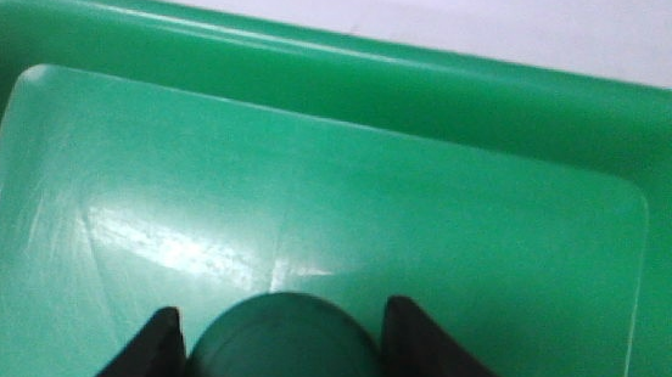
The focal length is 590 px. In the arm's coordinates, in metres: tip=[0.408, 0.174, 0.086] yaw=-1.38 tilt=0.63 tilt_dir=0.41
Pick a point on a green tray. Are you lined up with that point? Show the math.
Green tray: pixel (191, 159)
Spot straight below the gripper: (290, 348)
Offset right in the picture: about -0.039 m
Offset up in the picture: about 0.058 m
Picture right, in the arm's axes = (cos(yaw), sin(yaw)) = (cos(-1.38), sin(-1.38)) = (0.190, -0.982)
Picture up, in the arm's axes = (-sin(yaw), cos(yaw)) = (0.982, 0.190)
Move = offset right * picture right + offset up * picture up = -0.039 * (0.190, -0.982) + 0.058 * (0.982, 0.190) = (0.050, 0.049) m
New position = tip + move = (0.408, 0.174) + (0.050, 0.049) = (0.458, 0.223) m
Length of the move = sqrt(0.050^2 + 0.049^2) = 0.070 m
Lined up (within 0.02 m)? 0.070 >= 0.02, so no
